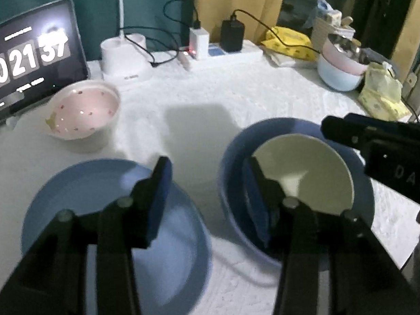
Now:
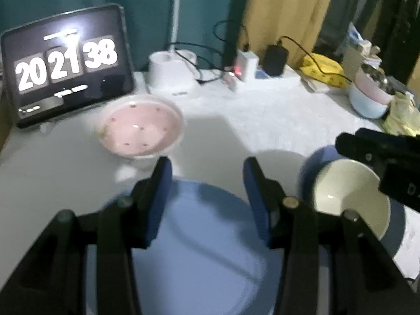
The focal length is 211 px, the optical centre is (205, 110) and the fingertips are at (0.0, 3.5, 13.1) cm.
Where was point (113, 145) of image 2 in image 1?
[63, 131]
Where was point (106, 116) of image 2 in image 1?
[55, 104]
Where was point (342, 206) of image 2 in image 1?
[299, 180]
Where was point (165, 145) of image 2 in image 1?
[109, 128]
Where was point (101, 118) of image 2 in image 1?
[51, 107]
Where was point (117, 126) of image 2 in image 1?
[65, 112]
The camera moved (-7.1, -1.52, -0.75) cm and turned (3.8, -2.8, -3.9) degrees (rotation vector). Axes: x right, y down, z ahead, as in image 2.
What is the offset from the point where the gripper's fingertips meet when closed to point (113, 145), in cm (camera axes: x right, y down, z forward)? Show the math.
Match in image 1: (63, 131)
Lens distortion: too large to triangulate
Depth ~ 27.2 cm
Right of the camera ~ -12.9 cm
Down from the camera ~ 4.8 cm
From the fingertips = (right, down, depth) - fingertips = (-12.9, 4.8, 27.2) - (0.0, 3.5, 13.1) = (-12.9, 1.3, 14.1) cm
Between the fingers? no
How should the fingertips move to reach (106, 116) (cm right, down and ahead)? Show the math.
Match in image 1: (55, 104)
Lens distortion: too large to triangulate
Depth ~ 27.2 cm
Right of the camera ~ -13.9 cm
Down from the camera ~ 0.8 cm
From the fingertips = (right, down, depth) - fingertips = (-13.9, 0.8, 27.2) - (0.0, 3.5, 13.1) = (-13.9, -2.7, 14.1) cm
Between the fingers? no
